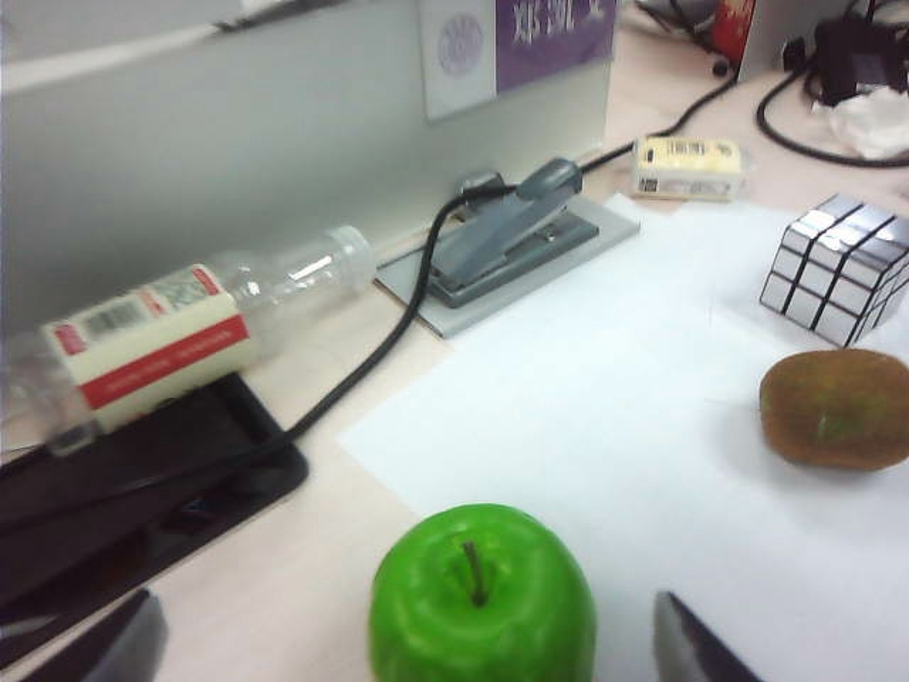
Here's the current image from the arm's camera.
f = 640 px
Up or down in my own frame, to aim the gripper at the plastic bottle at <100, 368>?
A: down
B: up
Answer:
A: down
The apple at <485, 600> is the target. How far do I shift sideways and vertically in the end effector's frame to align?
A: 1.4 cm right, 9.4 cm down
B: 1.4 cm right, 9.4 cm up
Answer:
A: 1.4 cm right, 9.4 cm down
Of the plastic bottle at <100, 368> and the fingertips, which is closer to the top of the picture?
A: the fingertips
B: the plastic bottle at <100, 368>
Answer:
B: the plastic bottle at <100, 368>
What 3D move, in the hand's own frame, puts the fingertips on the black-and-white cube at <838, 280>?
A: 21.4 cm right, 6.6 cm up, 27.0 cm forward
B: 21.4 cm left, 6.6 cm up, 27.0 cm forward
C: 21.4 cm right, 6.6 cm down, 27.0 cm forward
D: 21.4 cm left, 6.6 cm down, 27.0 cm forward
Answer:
C: 21.4 cm right, 6.6 cm down, 27.0 cm forward
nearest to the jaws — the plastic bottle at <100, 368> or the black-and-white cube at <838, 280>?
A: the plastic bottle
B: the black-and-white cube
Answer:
A: the plastic bottle
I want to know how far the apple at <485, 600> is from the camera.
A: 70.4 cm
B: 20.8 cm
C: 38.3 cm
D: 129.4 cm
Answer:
B: 20.8 cm
